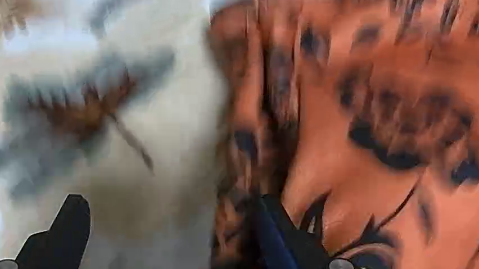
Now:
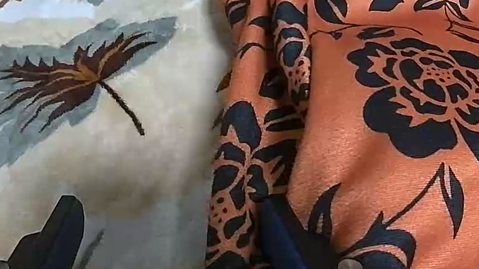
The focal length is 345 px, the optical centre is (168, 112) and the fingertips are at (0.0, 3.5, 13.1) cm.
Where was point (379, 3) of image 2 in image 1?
[363, 34]
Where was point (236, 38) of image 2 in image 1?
[231, 76]
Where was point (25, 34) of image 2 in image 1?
[33, 66]
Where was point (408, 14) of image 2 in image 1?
[390, 44]
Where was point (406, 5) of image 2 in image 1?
[388, 35]
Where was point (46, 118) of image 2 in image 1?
[62, 151]
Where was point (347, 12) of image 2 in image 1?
[333, 45]
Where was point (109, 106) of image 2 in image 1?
[118, 138]
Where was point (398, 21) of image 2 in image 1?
[380, 51]
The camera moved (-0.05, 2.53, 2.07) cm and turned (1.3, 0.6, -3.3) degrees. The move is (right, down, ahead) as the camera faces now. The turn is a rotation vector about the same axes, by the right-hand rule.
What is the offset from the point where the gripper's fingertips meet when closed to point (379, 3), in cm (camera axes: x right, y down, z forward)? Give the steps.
Same point in image 1: (363, 34)
Lens distortion: too large to triangulate
Estimated depth: about 15.7 cm
Right of the camera: about 11.6 cm
Down from the camera: about -6.0 cm
Offset = (right, down, depth) - fingertips = (11.6, -6.0, 15.7) - (0.0, 3.5, 13.1) = (11.6, -9.5, 2.6) cm
If I closed now, would that point be between the fingertips? no
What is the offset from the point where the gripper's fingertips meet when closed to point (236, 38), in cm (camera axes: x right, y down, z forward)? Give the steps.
Same point in image 1: (231, 76)
Lens distortion: small
With the camera's turn undone = (231, 76) rotated by (-1.3, -0.6, 3.3) degrees = (229, 88)
Disparity in y = 88 - 38 = 50 px
Pixels from centre = 88 - 112 = -24 px
Depth = (focal length * move down - pixels from centre * move ahead) / disparity = (345 * 2.53 - (-24) * 2.07) / 50 = (872.85 - (-49.68)) / 50 = 922.53 / 50 = 18.5 cm
Right of the camera: about 3.8 cm
Down from the camera: about -4.1 cm
Offset = (right, down, depth) - fingertips = (3.8, -4.1, 18.5) - (0.0, 3.5, 13.1) = (3.8, -7.6, 5.4) cm
If I closed now, would that point be between the fingertips? no
